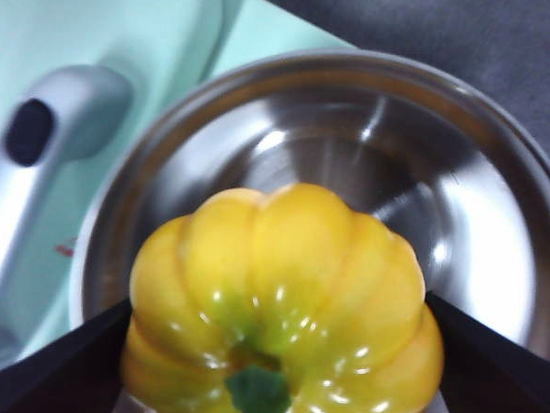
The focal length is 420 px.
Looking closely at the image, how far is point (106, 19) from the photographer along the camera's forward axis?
0.536 feet

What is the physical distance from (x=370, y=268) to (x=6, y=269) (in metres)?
0.132

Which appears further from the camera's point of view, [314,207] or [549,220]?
[549,220]

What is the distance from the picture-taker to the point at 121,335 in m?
0.105

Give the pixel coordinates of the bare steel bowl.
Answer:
(346, 145)

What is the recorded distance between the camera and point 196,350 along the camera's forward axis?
8.9 centimetres

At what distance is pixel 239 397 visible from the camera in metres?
0.083

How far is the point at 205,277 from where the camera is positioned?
9.0 cm

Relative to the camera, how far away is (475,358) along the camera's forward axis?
0.293ft

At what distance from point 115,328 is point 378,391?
0.063 m

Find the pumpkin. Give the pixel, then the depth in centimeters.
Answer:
(281,294), 8.7 centimeters

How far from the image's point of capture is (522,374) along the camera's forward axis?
7.8cm

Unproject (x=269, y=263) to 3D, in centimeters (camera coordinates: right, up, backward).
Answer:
(-0.1, -1.2, -8.9)

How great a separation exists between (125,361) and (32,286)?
0.342 ft

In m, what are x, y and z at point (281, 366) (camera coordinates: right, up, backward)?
(0.001, -0.033, -0.087)

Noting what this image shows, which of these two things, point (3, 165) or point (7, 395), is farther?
point (3, 165)

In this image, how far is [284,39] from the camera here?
0.604 ft

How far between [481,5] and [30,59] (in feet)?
0.761

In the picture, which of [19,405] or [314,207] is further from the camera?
[314,207]
